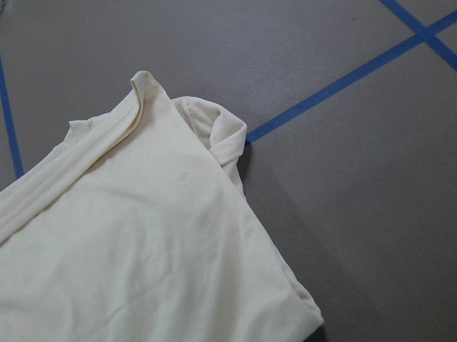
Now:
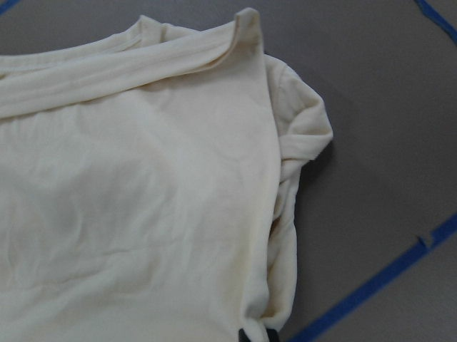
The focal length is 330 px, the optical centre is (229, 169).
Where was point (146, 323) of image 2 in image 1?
out of view
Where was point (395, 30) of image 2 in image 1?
out of view
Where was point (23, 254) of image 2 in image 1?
out of view
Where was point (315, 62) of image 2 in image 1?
out of view
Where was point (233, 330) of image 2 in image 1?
out of view
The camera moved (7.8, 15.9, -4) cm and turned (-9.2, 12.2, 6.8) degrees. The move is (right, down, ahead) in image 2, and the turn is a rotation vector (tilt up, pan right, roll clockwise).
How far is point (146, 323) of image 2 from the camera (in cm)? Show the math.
In image 1: out of view, so can't triangulate
Depth ≈ 23.2 cm
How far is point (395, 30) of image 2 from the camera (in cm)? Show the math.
In image 1: out of view, so can't triangulate
Depth ≈ 27.0 cm
